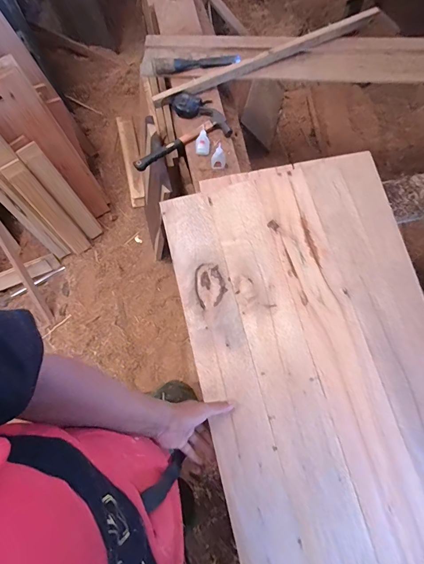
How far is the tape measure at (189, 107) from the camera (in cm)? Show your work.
Edges: (171, 104), (203, 104)
True span parallel to the image plane ≈ 8.8 cm
Span in the image = 203 - 171 = 32 px
Focal length ≈ 340 px
Distance = focal length · true span / span in the image = 340 · 8.8 / 32 = 93.5 cm
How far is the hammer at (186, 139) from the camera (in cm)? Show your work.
Edges: (133, 164), (229, 126)
True span parallel to the image plane ≈ 27.3 cm
Span in the image = √((229 - 133)² + (164 - 126)²) = 103 px
Distance = focal length · true span / span in the image = 340 · 27.3 / 103 = 90.1 cm
